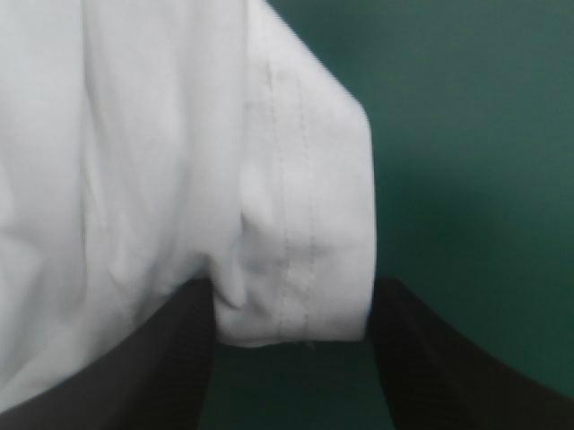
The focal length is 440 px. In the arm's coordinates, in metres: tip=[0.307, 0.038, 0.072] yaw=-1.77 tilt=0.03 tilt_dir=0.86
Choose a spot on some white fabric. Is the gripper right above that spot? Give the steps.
White fabric: at (180, 143)
Spot straight below the gripper: (291, 310)
Offset right in the picture: about -0.027 m
Offset up in the picture: about 0.048 m
Picture right, in the arm's axes = (cos(yaw), sin(yaw)) = (cos(-1.77), sin(-1.77)) = (-0.198, -0.980)
Picture up, in the arm's axes = (-sin(yaw), cos(yaw)) = (0.980, -0.198)
Move = offset right * picture right + offset up * picture up = -0.027 * (-0.198, -0.980) + 0.048 * (0.980, -0.198) = (0.052, 0.017) m
Target = tip + move = (0.307, 0.038) + (0.052, 0.017) = (0.359, 0.055) m
Length of the move = sqrt(0.052^2 + 0.017^2) = 0.055 m
Lined up (within 0.02 m)? 0.055 >= 0.02, so no
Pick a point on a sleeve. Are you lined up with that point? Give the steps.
Sleeve: at (301, 286)
Spot straight below the gripper: (291, 310)
Offset right in the picture: about 0.003 m
Offset up in the picture: about 0.012 m
Picture right, in the arm's axes = (cos(yaw), sin(yaw)) = (cos(-1.77), sin(-1.77)) = (-0.198, -0.980)
Picture up, in the arm's axes = (-sin(yaw), cos(yaw)) = (0.980, -0.198)
Move = offset right * picture right + offset up * picture up = 0.003 * (-0.198, -0.980) + 0.012 * (0.980, -0.198) = (0.011, -0.005) m
Target = tip + move = (0.307, 0.038) + (0.011, -0.005) = (0.318, 0.033) m
Length of the move = sqrt(0.011^2 + (-0.005)^2) = 0.012 m
Lined up (within 0.02 m)? 0.012 < 0.02, so yes
